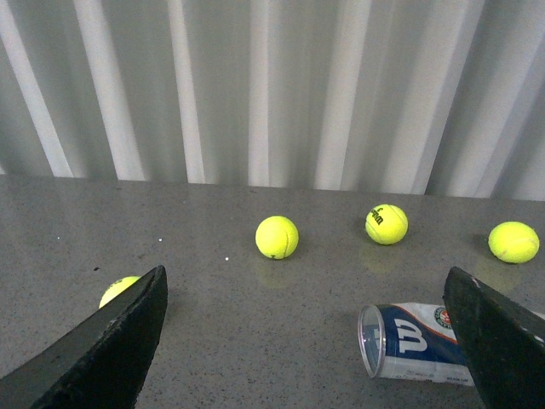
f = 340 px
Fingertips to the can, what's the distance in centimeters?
29.1 centimeters.

